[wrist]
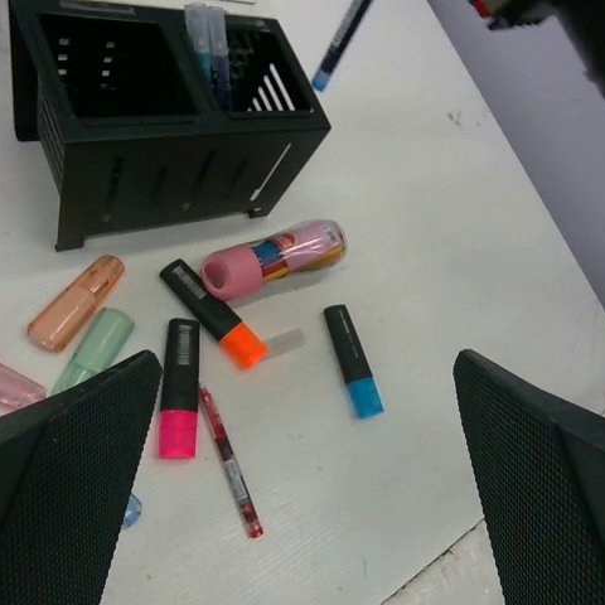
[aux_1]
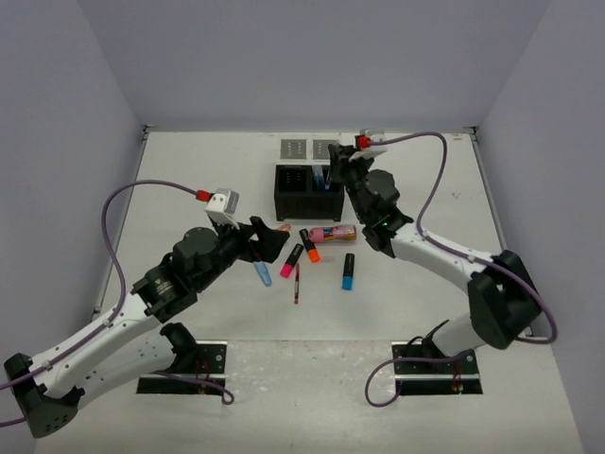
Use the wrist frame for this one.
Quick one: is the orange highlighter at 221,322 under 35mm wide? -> Yes.
